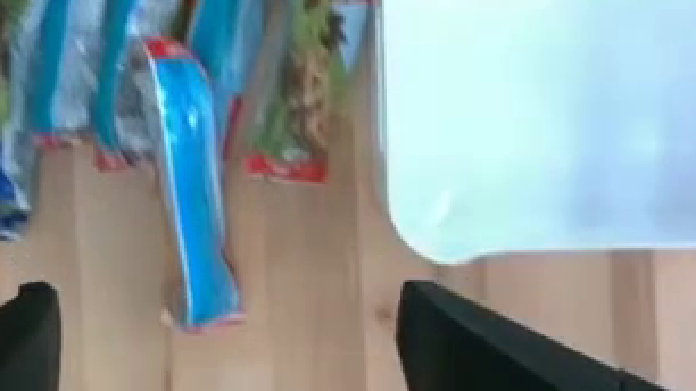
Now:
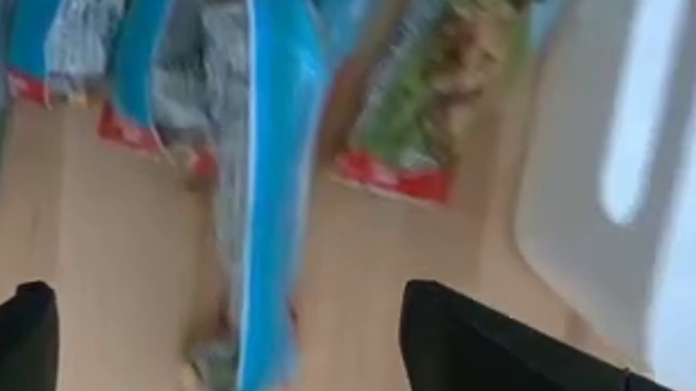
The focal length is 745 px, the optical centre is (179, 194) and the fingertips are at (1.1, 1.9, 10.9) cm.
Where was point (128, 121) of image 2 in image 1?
[107, 153]
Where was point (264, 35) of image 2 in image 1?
[164, 81]
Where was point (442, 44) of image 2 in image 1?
[287, 76]
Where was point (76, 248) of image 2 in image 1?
[89, 239]
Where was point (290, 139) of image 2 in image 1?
[194, 143]
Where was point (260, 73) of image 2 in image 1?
[168, 105]
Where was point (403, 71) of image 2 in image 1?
[272, 98]
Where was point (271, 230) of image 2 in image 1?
[192, 202]
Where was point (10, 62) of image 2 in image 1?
[32, 126]
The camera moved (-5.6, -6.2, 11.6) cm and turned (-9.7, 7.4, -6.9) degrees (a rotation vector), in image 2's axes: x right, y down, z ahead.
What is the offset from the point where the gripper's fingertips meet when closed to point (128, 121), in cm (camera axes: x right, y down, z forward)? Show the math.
Match in image 1: (107, 153)
Lens distortion: small
Corrected for the turn = (107, 153) rotated by (9.7, -7.4, 6.9) degrees = (19, 7)
Parallax in y = 7 - 121 = -114 px
Pixels from centre = 7 - 194 = -187 px
Depth = (focal length * move down - pixels from centre * move ahead) / parallax = (745 * (-6.2) - (-187) * 11.6) / (-114) = (-4619 - (-2169.2)) / (-114) = -2449.8 / (-114) = 21.5 cm
Right of the camera = (x - centre x) * depth / focal length = (128 - 179) * 21.5 / 745 = -1.5 cm
Down from the camera = (y - centre y) * depth / focal length = (121 - 194) * 21.5 / 745 = -2.1 cm
Offset = (right, down, depth) - fingertips = (-1.5, -2.1, 21.5) - (1.1, 1.9, 10.9) = (-2.6, -4.0, 10.6) cm
Would the fingertips close on that exact spot? no
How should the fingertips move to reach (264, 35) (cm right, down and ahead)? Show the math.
Match in image 1: (164, 81)
Lens distortion: small
Corrected for the turn = (164, 81) rotated by (9.7, -7.4, 6.9) degrees = (87, -62)
Parallax in x = 87 - 264 = -177 px
Pixels from centre = 87 - 179 = -92 px
Depth = (focal length * move right - pixels from centre * move ahead) / parallax = (745 * (-5.6) - (-92) * 11.6) / (-177) = (-4172 - (-1067.2)) / (-177) = -3104.8 / (-177) = 17.5 cm
Right of the camera = (x - centre x) * depth / focal length = (264 - 179) * 17.5 / 745 = 2.0 cm
Down from the camera = (y - centre y) * depth / focal length = (35 - 194) * 17.5 / 745 = -3.7 cm
Offset = (right, down, depth) - fingertips = (2.0, -3.7, 17.5) - (1.1, 1.9, 10.9) = (0.9, -5.6, 6.6) cm
Would the fingertips close on that exact spot? no
